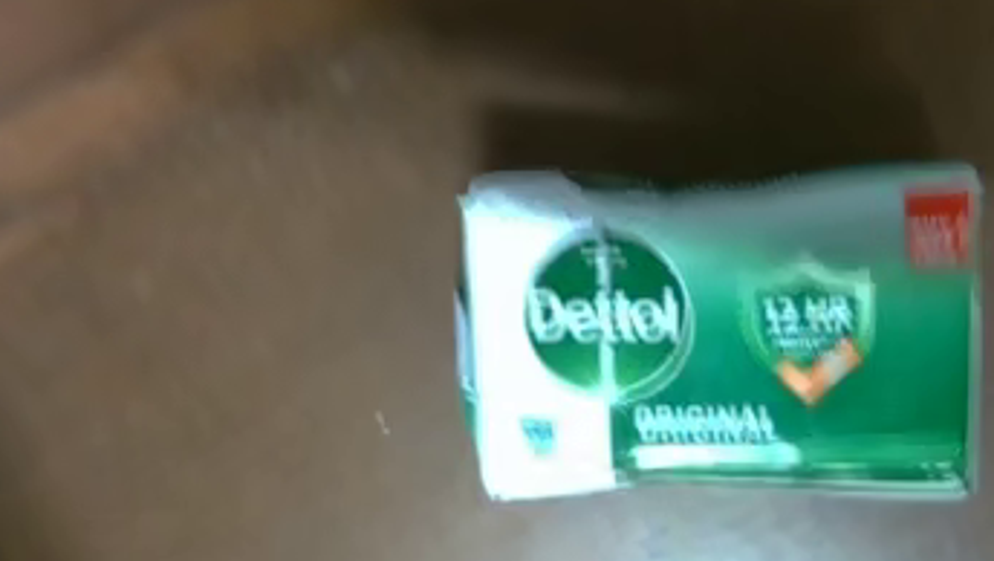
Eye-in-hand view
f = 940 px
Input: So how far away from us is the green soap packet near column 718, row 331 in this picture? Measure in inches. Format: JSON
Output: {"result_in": 6.0}
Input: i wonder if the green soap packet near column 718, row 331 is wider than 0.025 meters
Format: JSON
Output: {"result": true}
